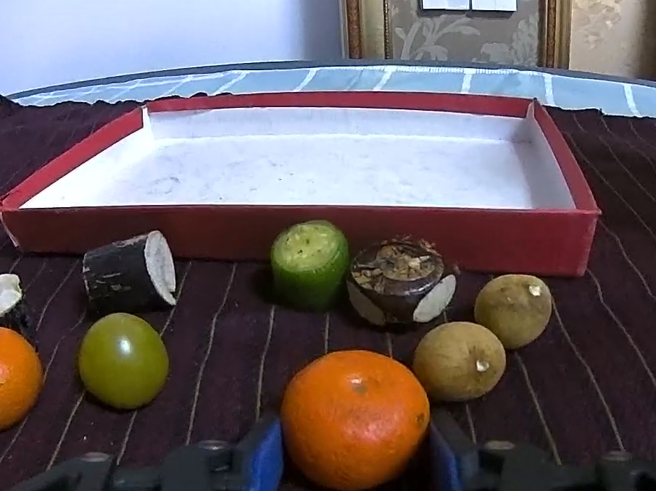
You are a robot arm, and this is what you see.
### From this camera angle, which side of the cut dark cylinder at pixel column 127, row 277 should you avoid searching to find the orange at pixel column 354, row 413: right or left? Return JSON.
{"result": "left"}

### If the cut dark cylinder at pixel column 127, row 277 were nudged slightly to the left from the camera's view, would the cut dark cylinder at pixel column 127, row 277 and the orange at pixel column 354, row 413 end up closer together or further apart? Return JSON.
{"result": "further apart"}

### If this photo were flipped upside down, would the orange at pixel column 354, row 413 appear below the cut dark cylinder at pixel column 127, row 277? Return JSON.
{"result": "no"}

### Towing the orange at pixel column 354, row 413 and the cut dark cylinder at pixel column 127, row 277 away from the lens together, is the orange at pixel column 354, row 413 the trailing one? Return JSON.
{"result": "yes"}

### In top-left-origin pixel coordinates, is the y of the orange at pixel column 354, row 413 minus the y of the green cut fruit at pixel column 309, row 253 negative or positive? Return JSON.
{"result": "positive"}

